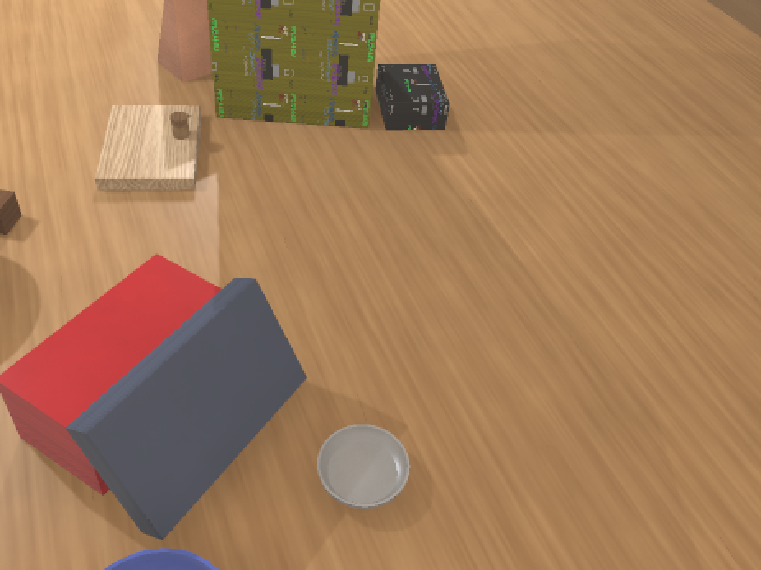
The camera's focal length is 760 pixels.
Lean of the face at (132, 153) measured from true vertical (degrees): 90
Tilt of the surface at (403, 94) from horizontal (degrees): 1
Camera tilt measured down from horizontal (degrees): 45
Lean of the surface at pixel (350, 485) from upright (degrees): 90
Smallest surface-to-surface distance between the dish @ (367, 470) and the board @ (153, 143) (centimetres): 28.5
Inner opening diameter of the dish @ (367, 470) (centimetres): 5.5
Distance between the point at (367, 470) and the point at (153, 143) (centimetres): 37.8
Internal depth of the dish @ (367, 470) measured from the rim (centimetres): 0.9
